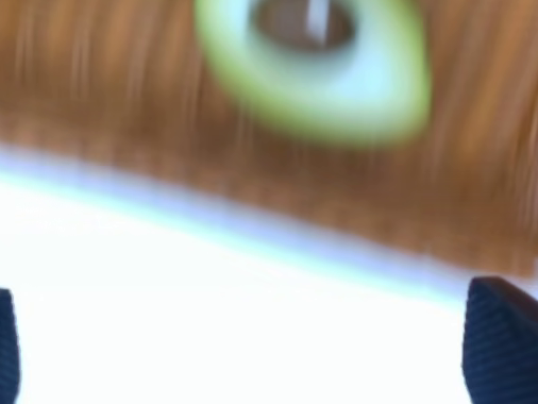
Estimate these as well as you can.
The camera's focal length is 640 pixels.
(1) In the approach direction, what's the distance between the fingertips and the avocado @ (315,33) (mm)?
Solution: Approximately 145 mm.
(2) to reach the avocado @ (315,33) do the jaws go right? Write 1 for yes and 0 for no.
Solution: 1
